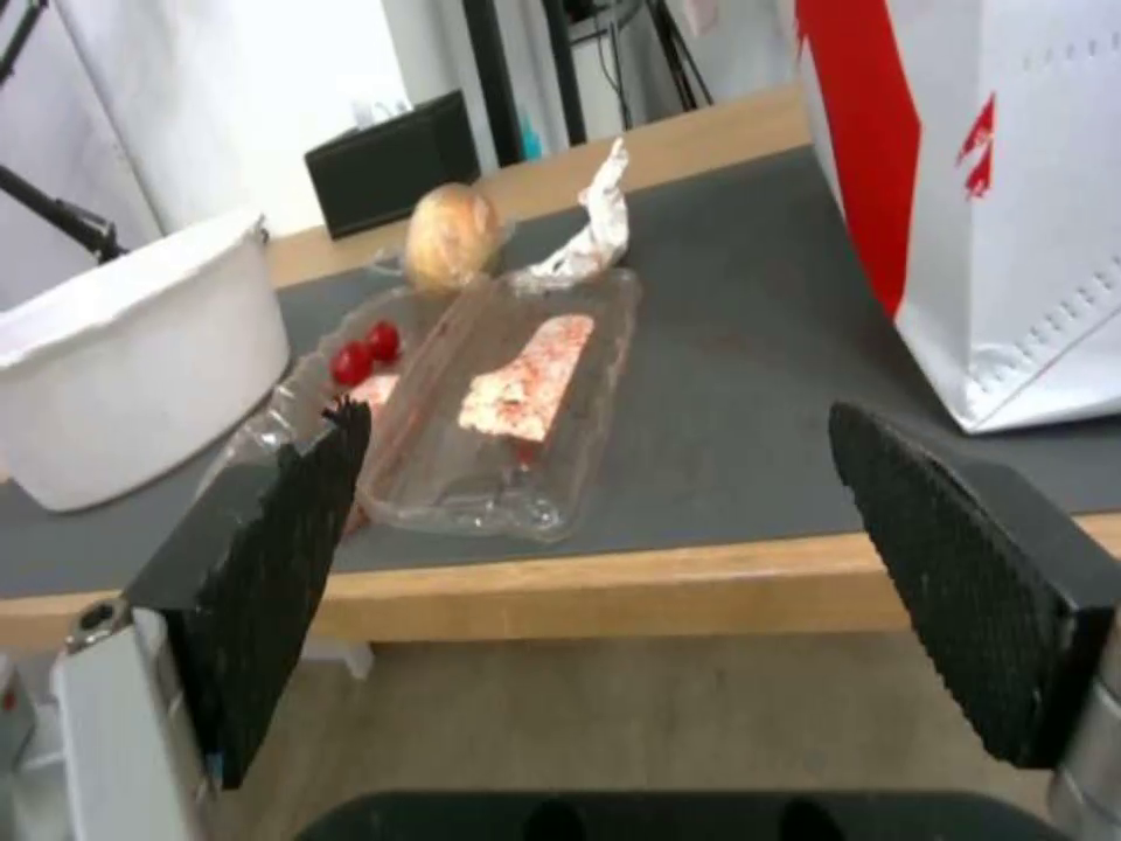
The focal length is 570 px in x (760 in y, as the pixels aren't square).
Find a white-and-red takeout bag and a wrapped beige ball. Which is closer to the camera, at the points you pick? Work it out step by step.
White-and-red takeout bag: at (1004, 175), depth ≈ 18.1 cm
Wrapped beige ball: at (451, 235), depth ≈ 47.2 cm
Compare the depths: 18.1 < 47.2
Closer: white-and-red takeout bag
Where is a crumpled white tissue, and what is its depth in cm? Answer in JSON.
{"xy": [591, 228], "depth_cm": 47.7}
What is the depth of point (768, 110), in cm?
65.6
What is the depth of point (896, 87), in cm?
20.0
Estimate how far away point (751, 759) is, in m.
0.969
